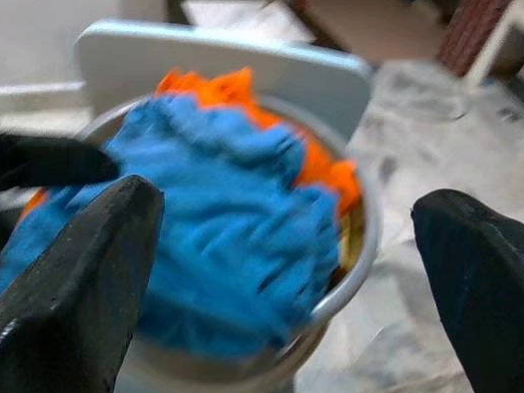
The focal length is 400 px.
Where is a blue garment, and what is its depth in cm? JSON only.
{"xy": [247, 257], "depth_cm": 28.0}
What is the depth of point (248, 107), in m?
0.399
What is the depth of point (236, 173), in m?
0.306
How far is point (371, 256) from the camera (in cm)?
36.9
